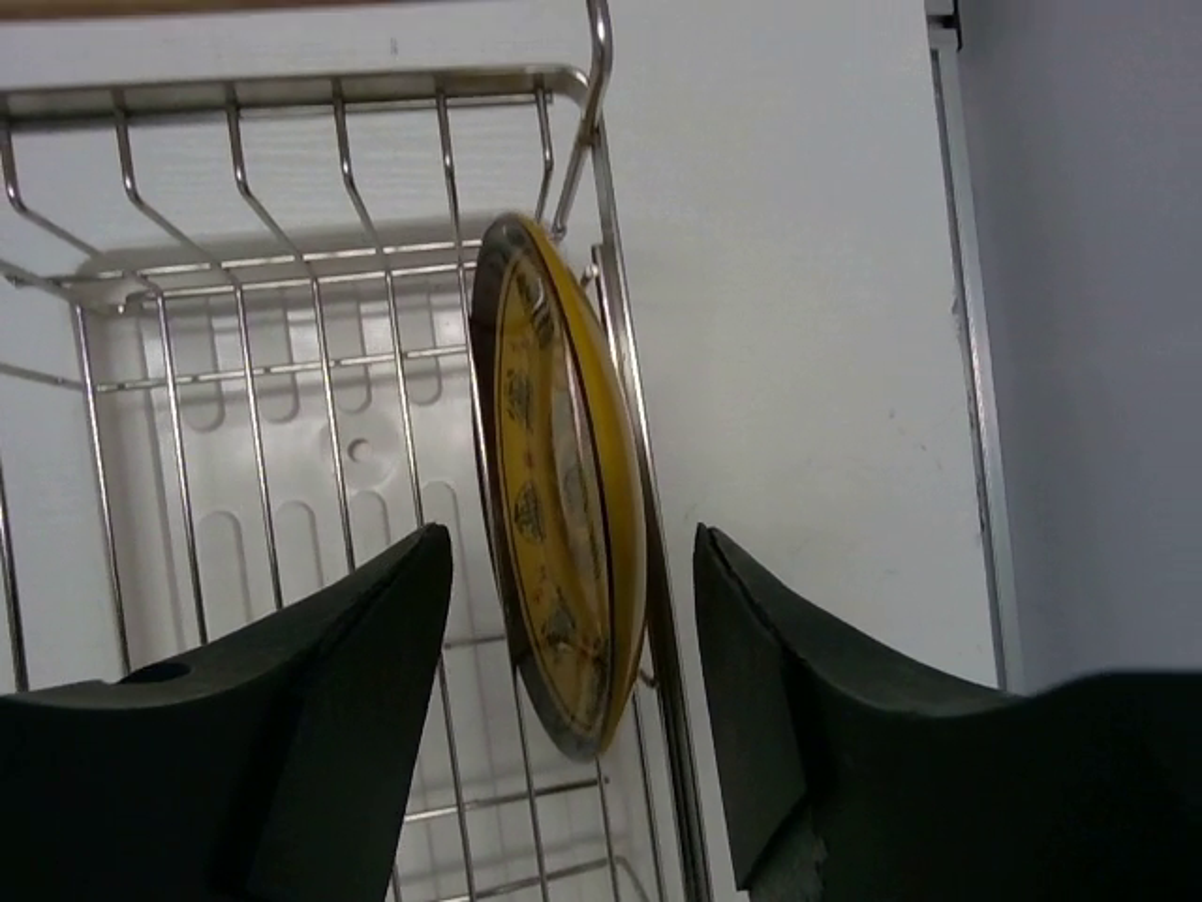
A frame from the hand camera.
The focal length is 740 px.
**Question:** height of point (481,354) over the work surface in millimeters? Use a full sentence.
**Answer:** Relative to the work surface, the height of point (481,354) is 50 millimeters.

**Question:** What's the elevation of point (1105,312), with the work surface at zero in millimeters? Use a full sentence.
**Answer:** Point (1105,312) is 32 millimeters above the work surface.

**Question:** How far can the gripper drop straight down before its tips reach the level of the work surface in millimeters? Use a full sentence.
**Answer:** The fingertips are 167 millimeters off the work surface.

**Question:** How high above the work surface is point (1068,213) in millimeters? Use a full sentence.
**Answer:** Point (1068,213) is 20 millimeters above the work surface.

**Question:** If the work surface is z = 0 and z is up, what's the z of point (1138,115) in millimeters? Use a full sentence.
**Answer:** Measured up from the work surface, point (1138,115) is at 56 millimeters.

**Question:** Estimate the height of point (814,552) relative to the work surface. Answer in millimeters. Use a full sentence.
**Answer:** Measured up from the work surface, point (814,552) is at 0 millimeters.

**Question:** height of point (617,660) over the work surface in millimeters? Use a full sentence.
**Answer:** Relative to the work surface, the height of point (617,660) is 163 millimeters.

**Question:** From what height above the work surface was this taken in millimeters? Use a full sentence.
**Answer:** The camera is 316 millimeters above the work surface.

